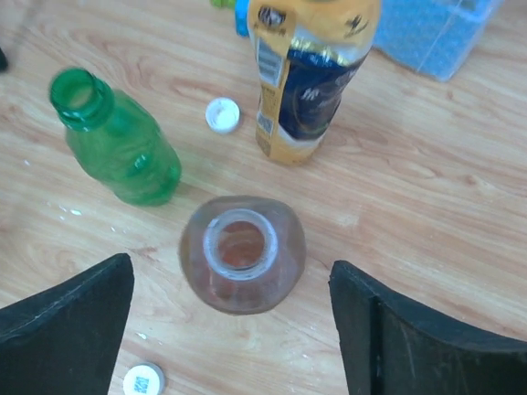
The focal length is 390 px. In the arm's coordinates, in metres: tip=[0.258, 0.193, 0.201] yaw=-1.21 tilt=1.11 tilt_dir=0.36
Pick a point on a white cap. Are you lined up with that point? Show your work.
White cap: at (142, 381)
Spot straight below the gripper: (245, 289)
Gap right in the image ≈ -0.083 m
Gap up in the image ≈ -0.073 m
Image right, in the arm's axes = (cos(yaw), sin(yaw)) = (cos(-1.21), sin(-1.21)) = (0.353, -0.936)
Image up, in the arm's axes = (-sin(yaw), cos(yaw)) = (0.936, 0.353)
Move = gap right × image right + gap up × image up = -0.083 × (0.353, -0.936) + (-0.073) × (0.936, 0.353) = (-0.098, 0.052) m
Target = tip + move = (0.258, 0.193) + (-0.098, 0.052) = (0.160, 0.245) m
Distance to move = √((-0.098)² + 0.052²) = 0.111 m
Lined up (within 0.02 m)? 0.111 ≥ 0.02, so no
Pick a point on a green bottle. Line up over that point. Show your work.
Green bottle: at (124, 153)
Spot straight below the gripper: (245, 289)
Gap right in the image ≈ -0.069 m
Gap up in the image ≈ 0.076 m
Image right, in the arm's axes = (cos(yaw), sin(yaw)) = (cos(-1.21), sin(-1.21)) = (0.353, -0.936)
Image up, in the arm's axes = (-sin(yaw), cos(yaw)) = (0.936, 0.353)
Move = gap right × image right + gap up × image up = -0.069 × (0.353, -0.936) + 0.076 × (0.936, 0.353) = (0.047, 0.091) m
Target = tip + move = (0.258, 0.193) + (0.047, 0.091) = (0.305, 0.284) m
Distance to move = √(0.047² + 0.091²) = 0.102 m
Lined up to begin with (within 0.02 m)? 0.102 ≥ 0.02, so no
